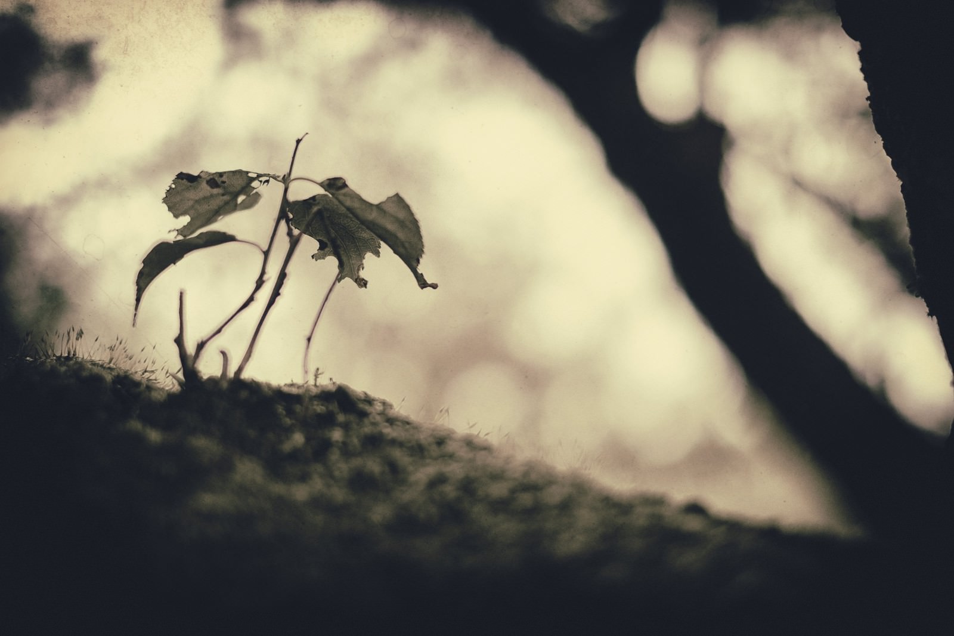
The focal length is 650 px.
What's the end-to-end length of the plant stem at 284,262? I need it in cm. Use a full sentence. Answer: End to end, the plant stem at 284,262 spans about 8.0cm.
